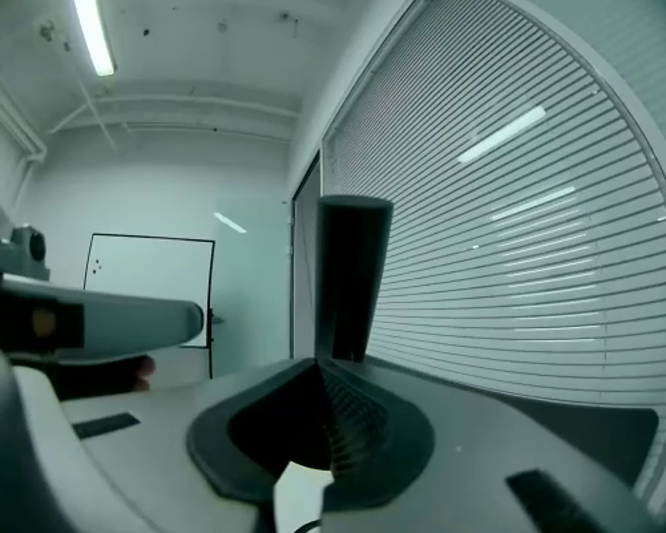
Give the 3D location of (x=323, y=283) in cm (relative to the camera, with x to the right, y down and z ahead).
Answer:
(-0.6, 1.2, 13.4)

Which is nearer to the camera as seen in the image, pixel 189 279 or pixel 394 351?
pixel 394 351

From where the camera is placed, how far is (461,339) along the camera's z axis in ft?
1.38

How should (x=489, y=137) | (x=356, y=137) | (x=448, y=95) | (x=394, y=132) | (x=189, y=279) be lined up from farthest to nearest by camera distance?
(x=189, y=279)
(x=356, y=137)
(x=394, y=132)
(x=448, y=95)
(x=489, y=137)

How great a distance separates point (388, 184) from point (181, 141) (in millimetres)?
2481

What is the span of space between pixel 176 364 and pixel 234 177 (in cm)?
193.9

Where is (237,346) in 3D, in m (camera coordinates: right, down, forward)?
(-0.863, 0.728, 1.643)

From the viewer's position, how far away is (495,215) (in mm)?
363

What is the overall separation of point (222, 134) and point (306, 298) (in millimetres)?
2139

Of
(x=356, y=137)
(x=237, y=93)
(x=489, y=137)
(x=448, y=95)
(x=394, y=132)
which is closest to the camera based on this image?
(x=489, y=137)

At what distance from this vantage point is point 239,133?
1999mm

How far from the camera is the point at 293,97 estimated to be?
186.8 centimetres

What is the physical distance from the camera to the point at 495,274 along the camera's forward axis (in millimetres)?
363

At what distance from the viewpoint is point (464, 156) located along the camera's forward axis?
1.377 feet

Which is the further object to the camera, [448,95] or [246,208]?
[246,208]

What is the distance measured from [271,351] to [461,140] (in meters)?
1.94

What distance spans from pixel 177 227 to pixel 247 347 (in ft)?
4.38

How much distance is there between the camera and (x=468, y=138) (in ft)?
1.32

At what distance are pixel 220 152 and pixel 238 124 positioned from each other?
1.397 ft

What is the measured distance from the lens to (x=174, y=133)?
171.5cm

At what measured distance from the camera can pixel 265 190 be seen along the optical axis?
1.99 meters

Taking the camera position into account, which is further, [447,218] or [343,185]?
[343,185]

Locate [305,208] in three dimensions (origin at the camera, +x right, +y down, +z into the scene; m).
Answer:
(-0.264, -0.560, 1.861)
